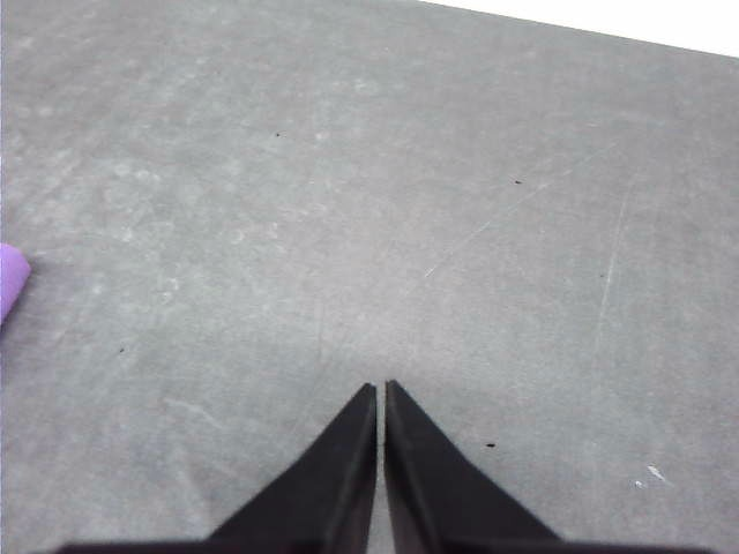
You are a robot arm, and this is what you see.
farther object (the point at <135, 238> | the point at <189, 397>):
The point at <135, 238>
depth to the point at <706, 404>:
0.36 meters
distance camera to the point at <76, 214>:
0.41 meters
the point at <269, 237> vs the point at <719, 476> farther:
The point at <269, 237>
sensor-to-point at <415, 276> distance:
0.40 meters
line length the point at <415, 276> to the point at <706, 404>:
0.22 meters
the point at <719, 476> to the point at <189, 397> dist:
0.34 meters
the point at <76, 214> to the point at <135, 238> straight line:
0.05 meters
